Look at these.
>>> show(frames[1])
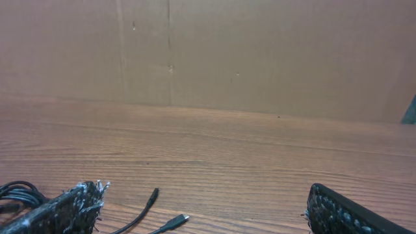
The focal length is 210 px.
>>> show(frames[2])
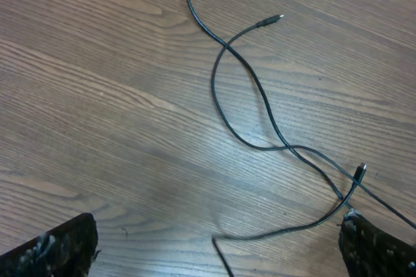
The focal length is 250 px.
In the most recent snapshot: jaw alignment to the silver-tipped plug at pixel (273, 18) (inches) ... right by 3.1, then up by 2.7
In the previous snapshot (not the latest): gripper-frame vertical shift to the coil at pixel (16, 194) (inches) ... down by 5.9
